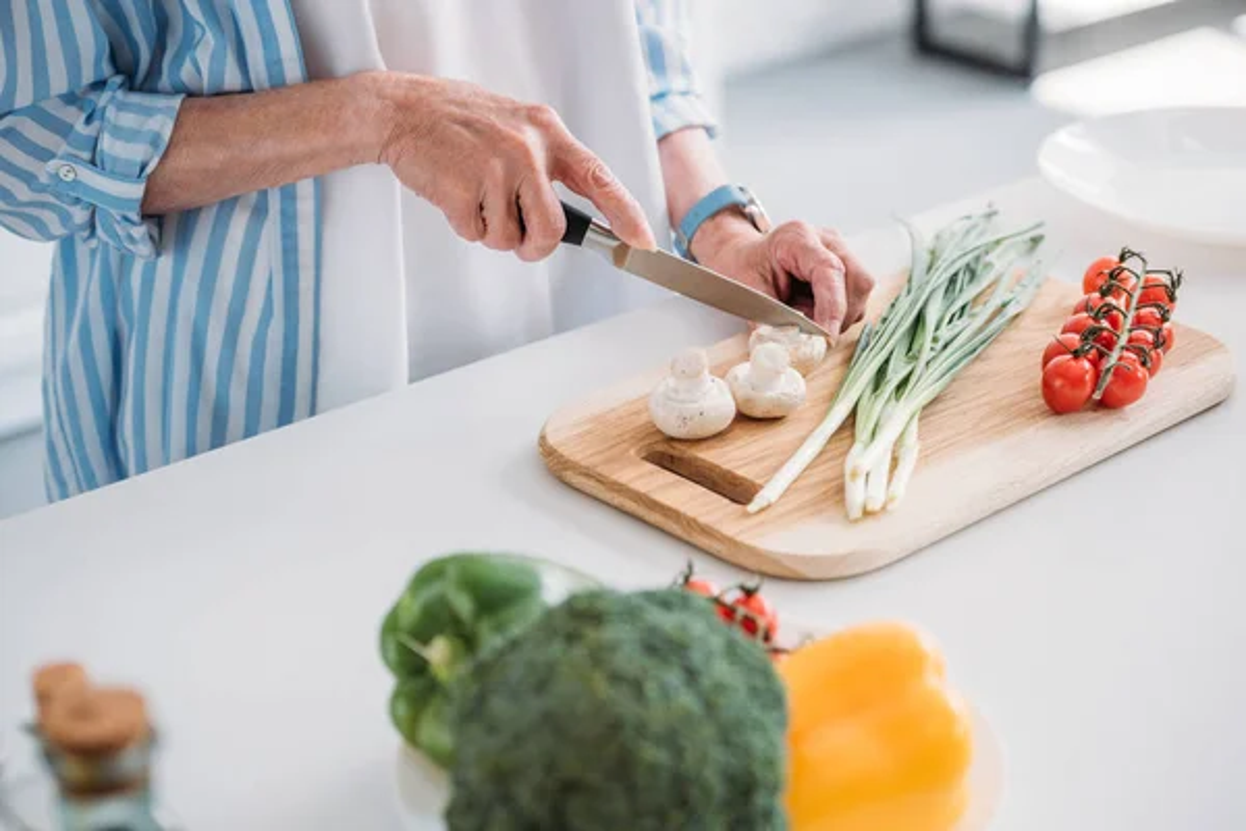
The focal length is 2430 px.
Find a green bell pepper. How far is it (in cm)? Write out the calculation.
Pixel: (451, 636)
Edges: (397, 728), (499, 555)
Size in the image = sqrt((499 - 397)**2 + (728 - 555)**2) = 201 px
Actual size ~ 9.2 cm
Distance from the camera = focal length * actual size / size in the image = 2430 * 9.2 / 201 = 111.2 cm
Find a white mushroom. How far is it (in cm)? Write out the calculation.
Pixel: (692, 399)
Edges: (688, 350), (694, 437)
Size in the image = sqrt((694 - 688)**2 + (437 - 350)**2) = 87 px
Actual size ~ 5.2 cm
Distance from the camera = focal length * actual size / size in the image = 2430 * 5.2 / 87 = 145.2 cm
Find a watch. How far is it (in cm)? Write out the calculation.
Pixel: (715, 208)
Edges: (675, 233), (756, 198)
Size in the image = sqrt((756 - 675)**2 + (233 - 198)**2) = 88 px
Actual size ~ 6.3 cm
Distance from the camera = focal length * actual size / size in the image = 2430 * 6.3 / 88 = 174.0 cm
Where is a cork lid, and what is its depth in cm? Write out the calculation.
Pixel: (96, 719)
Edges: (42, 726), (146, 715)
Size in the image = sqrt((146 - 42)**2 + (726 - 715)**2) = 105 px
Actual size ~ 3.9 cm
Distance from the camera = focal length * actual size / size in the image = 2430 * 3.9 / 105 = 90.3 cm
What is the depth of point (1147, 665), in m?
1.265
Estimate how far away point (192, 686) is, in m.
1.271
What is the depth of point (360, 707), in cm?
125.2
